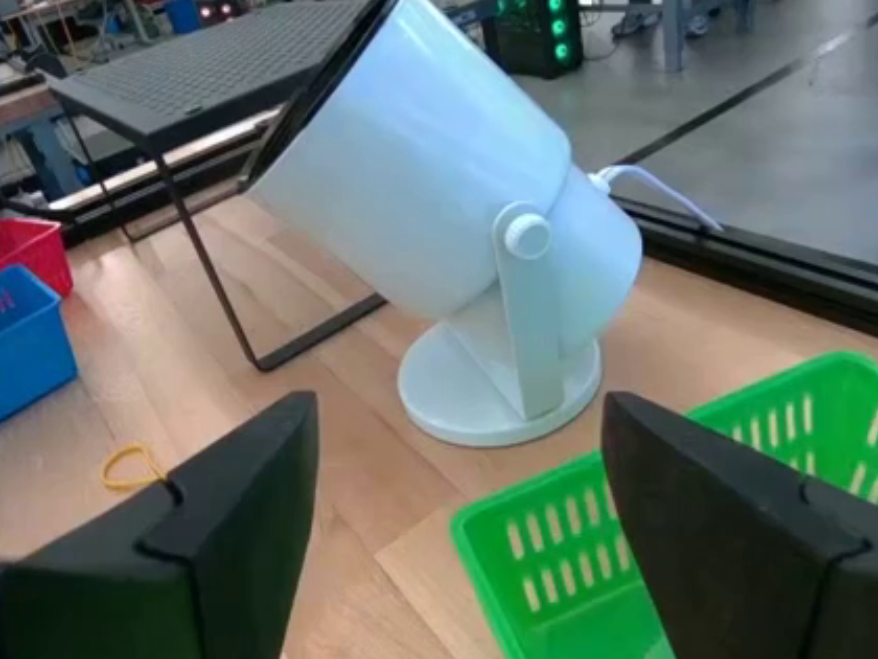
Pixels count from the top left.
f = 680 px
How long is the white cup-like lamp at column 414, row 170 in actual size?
196 millimeters.
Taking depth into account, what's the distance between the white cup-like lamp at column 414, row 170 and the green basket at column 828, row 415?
168 millimeters.
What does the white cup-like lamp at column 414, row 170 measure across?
96 millimeters.
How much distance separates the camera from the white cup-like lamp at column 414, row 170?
236 millimeters.
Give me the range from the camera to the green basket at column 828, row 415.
236 millimeters.
